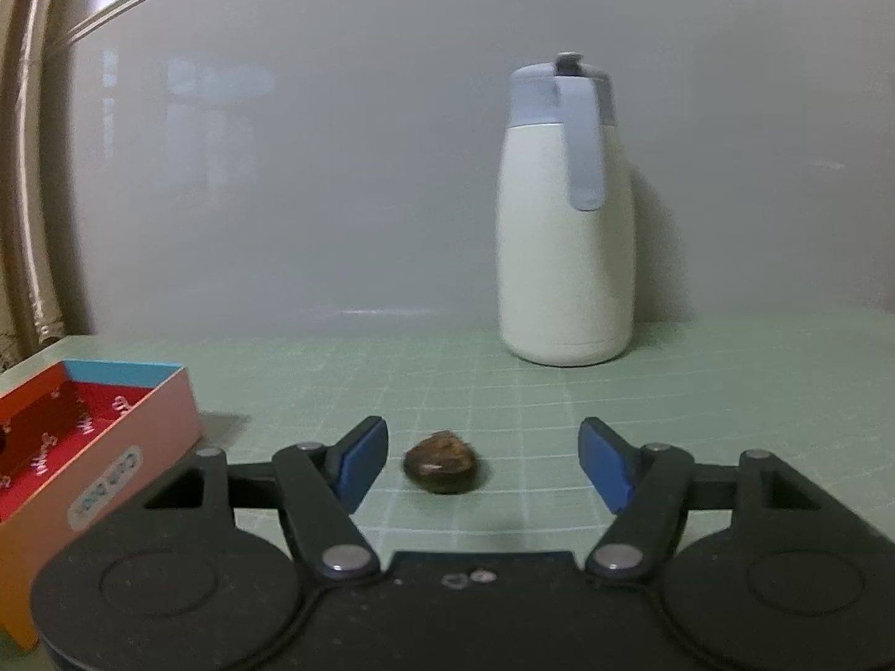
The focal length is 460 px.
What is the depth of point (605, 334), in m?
0.393
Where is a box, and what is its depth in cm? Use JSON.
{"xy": [104, 438], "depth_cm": 18.7}
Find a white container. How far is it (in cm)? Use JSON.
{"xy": [579, 179], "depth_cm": 30.8}
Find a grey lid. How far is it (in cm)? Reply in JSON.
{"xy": [534, 101], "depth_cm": 35.0}
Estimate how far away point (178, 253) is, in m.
0.534
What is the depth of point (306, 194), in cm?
50.3
